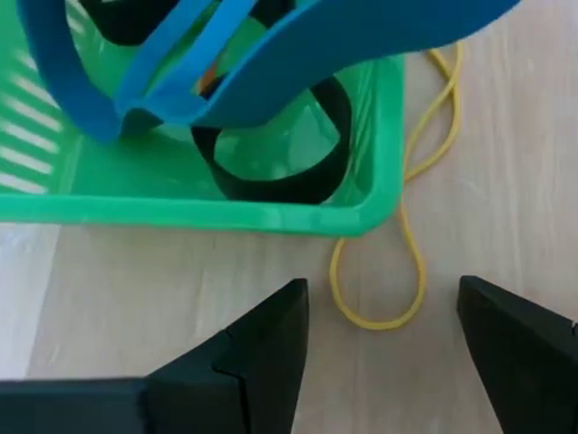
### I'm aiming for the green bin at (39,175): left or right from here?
That's left.

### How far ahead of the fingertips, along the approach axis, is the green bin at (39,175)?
About 1.4 cm.

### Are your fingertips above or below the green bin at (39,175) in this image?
In the image, the fingertips are below the green bin at (39,175).

